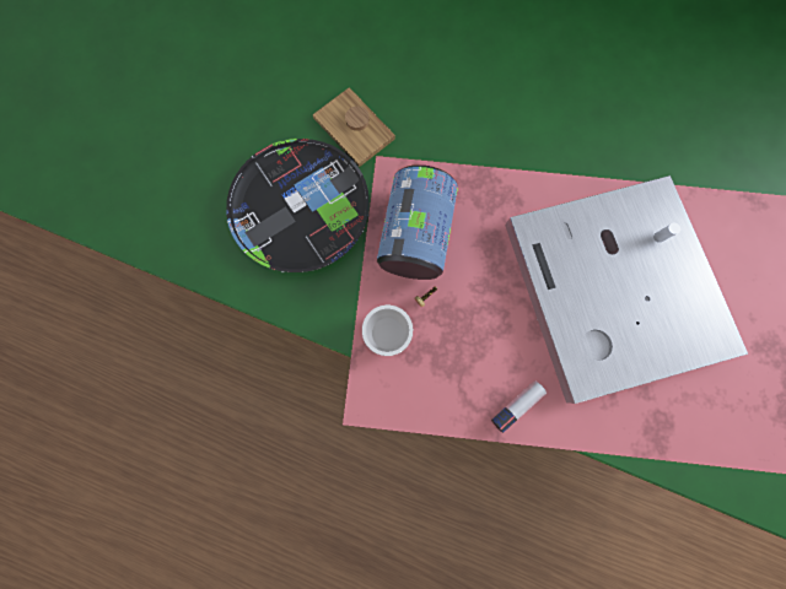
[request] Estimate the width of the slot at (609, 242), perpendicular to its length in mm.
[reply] 15
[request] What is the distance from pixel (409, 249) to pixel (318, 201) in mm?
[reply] 153
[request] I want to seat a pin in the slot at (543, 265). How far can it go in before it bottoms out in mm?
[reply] 18
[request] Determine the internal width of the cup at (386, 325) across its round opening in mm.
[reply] 46
